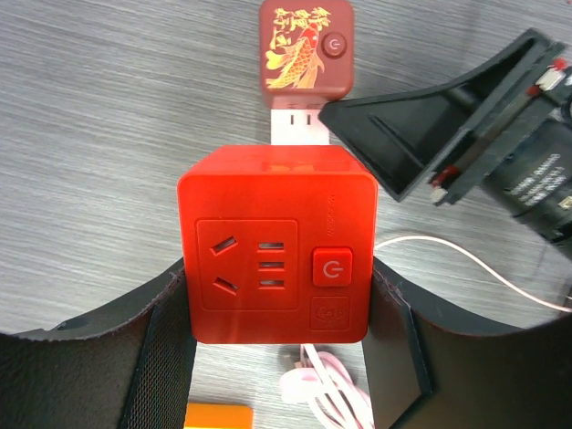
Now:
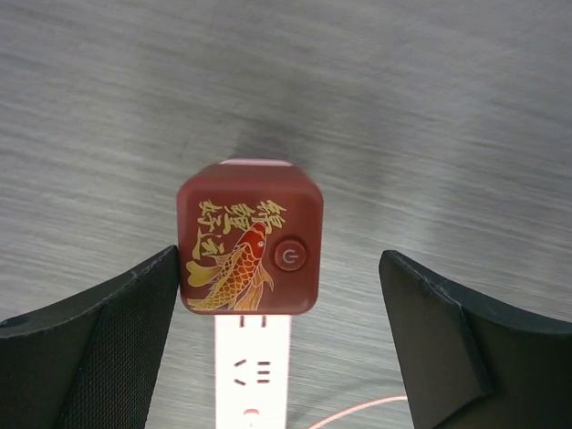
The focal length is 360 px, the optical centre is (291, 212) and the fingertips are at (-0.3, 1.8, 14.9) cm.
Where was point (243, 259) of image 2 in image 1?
[303, 49]
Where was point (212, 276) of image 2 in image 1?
[282, 61]
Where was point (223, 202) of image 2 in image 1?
[290, 8]
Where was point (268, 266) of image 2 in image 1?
[320, 53]
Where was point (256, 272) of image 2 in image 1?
[312, 58]
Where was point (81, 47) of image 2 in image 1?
out of view
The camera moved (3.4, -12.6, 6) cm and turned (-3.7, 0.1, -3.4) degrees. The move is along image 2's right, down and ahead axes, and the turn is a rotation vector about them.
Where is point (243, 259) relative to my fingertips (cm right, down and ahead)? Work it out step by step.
Same point in image 1: (303, 49)
Lens distortion: small
With the camera's turn undone = (303, 49) rotated by (3.7, -0.1, 3.4) degrees = (313, 21)
Disparity in y = 21 - 259 = -238 px
Pixels from centre = 21 - 212 = -191 px
Depth = (focal length × move down - pixels from centre × move ahead) / disparity = (360 × (-12.6) - (-191) × 6) / (-238) = (-4536 - (-1146)) / (-238) = -3390 / (-238) = 14.2 cm
Right of the camera = (x - centre x) × depth / focal length = (243 - 291) × 14.2 / 360 = -1.9 cm
Down from the camera = (y - centre y) × depth / focal length = (259 - 212) × 14.2 / 360 = 1.9 cm
Offset = (right, down, depth) - fingertips = (-1.9, 1.9, 14.2) - (-0.3, 1.8, 14.9) = (-1.6, 0.1, -0.7) cm
Between the fingers? yes
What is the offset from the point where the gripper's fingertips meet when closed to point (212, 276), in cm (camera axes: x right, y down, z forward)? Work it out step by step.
Same point in image 1: (282, 61)
Lens distortion: small
With the camera's turn undone = (282, 61) rotated by (3.7, -0.1, 3.4) degrees = (291, 33)
Disparity in y = 33 - 276 = -243 px
Pixels from centre = 33 - 212 = -179 px
Depth = (focal length × move down - pixels from centre × move ahead) / disparity = (360 × (-12.6) - (-179) × 6) / (-243) = (-4536 - (-1074)) / (-243) = -3462 / (-243) = 14.2 cm
Right of the camera = (x - centre x) × depth / focal length = (212 - 291) × 14.2 / 360 = -3.1 cm
Down from the camera = (y - centre y) × depth / focal length = (276 - 212) × 14.2 / 360 = 2.5 cm
Offset = (right, down, depth) - fingertips = (-3.1, 2.5, 14.2) - (-0.3, 1.8, 14.9) = (-2.8, 0.7, -0.7) cm
Between the fingers? maybe
